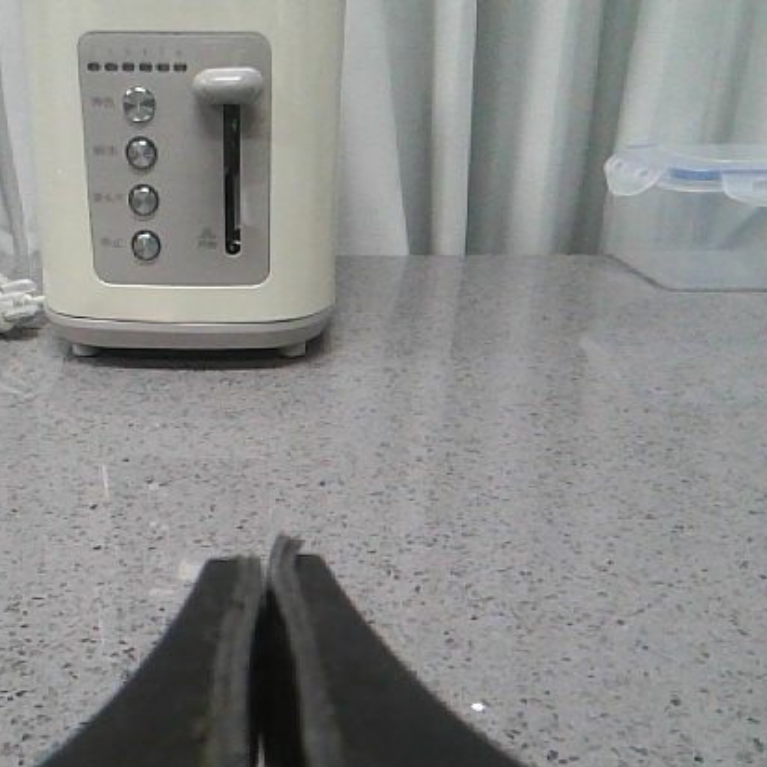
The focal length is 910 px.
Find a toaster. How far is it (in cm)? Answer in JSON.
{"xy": [175, 177], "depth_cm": 41.0}
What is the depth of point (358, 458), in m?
0.359
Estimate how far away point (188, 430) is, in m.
0.384
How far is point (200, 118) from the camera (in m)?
0.399
